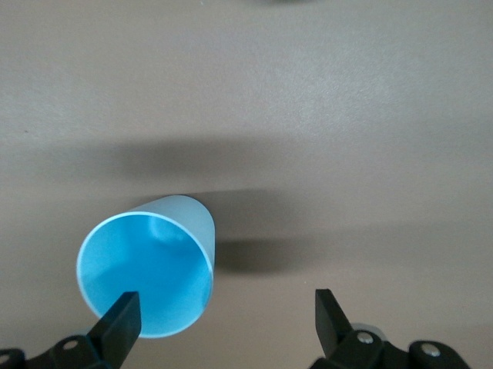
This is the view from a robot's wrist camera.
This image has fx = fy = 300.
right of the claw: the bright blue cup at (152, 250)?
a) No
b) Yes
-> a
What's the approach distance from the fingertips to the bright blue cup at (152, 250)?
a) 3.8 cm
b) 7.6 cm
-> b
